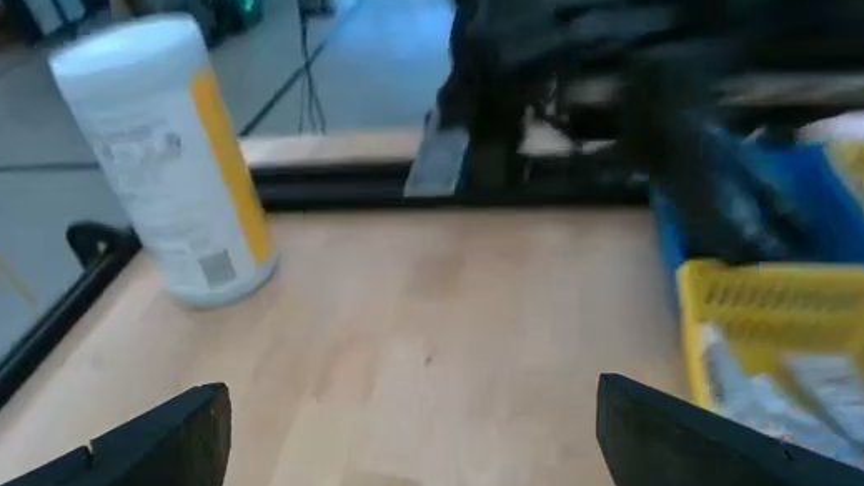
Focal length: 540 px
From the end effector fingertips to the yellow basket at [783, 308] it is 317 millimetres.
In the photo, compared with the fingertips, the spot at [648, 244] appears higher.
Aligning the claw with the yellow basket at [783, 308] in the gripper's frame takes 239 millimetres to the right and 57 millimetres down.
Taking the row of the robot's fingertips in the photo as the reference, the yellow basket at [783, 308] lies above it.
